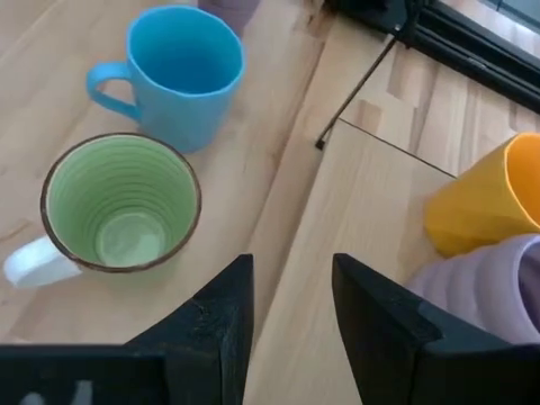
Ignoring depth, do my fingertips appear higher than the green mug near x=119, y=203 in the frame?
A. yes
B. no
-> B
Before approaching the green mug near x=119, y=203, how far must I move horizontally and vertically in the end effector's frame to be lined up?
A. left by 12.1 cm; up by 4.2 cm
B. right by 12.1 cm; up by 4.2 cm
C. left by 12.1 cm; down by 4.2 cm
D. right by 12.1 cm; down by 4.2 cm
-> C
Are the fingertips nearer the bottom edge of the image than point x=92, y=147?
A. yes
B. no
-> A
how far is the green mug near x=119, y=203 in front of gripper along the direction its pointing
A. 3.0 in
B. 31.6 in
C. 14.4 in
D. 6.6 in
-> D
